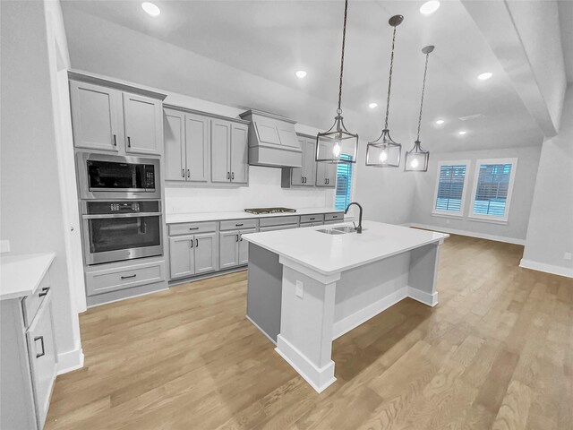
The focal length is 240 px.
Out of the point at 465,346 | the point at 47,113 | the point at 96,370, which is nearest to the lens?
the point at 47,113

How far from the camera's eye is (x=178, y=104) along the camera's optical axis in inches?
140

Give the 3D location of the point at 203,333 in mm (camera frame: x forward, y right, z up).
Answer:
(2262, -778, -1115)

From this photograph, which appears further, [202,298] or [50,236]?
[202,298]

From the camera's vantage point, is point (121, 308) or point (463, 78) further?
point (463, 78)

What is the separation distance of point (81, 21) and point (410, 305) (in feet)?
15.1

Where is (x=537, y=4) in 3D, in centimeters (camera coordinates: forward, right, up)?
(201, 210, 176)

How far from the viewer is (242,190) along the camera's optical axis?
4.29 metres

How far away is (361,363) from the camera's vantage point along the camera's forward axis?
1.96 meters

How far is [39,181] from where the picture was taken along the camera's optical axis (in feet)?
4.96

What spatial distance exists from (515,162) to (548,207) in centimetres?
271

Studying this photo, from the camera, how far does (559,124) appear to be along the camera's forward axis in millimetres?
4102

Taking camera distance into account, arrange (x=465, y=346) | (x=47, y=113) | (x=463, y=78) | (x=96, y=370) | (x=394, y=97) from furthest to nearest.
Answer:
(x=394, y=97) → (x=463, y=78) → (x=465, y=346) → (x=96, y=370) → (x=47, y=113)

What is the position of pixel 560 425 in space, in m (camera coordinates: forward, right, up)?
(1.51, 1.72, -1.31)

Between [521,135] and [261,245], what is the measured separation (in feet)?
23.7

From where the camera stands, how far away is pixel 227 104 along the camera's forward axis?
392 centimetres

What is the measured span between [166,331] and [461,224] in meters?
8.27

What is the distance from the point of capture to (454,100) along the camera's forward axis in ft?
14.6

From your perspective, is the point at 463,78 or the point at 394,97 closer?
the point at 463,78

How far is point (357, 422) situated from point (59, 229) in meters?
2.26

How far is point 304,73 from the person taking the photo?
3.42 metres

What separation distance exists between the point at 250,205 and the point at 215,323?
7.76 feet

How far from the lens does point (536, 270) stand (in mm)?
4426
